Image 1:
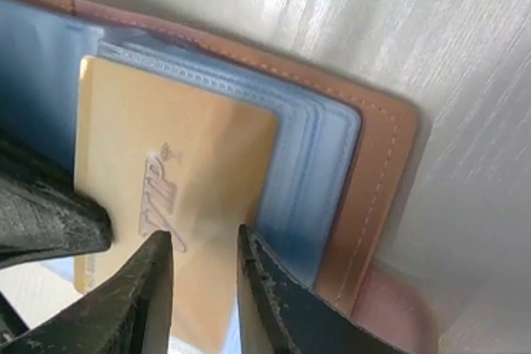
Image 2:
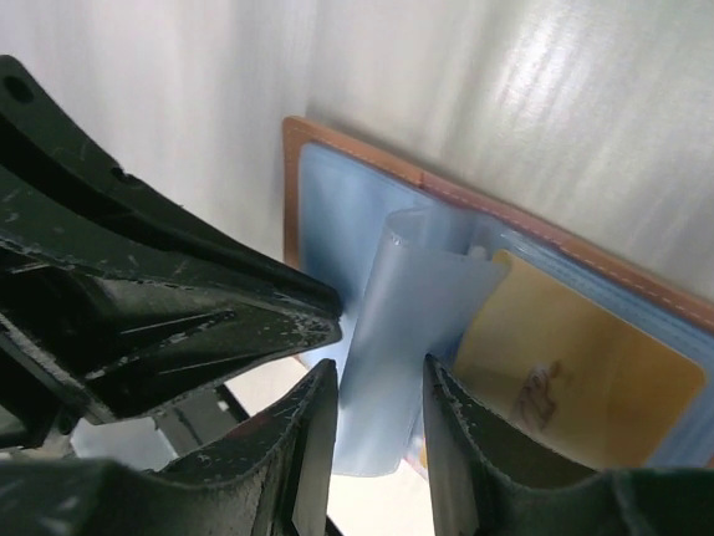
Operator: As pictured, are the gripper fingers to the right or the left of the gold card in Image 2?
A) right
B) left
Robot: B) left
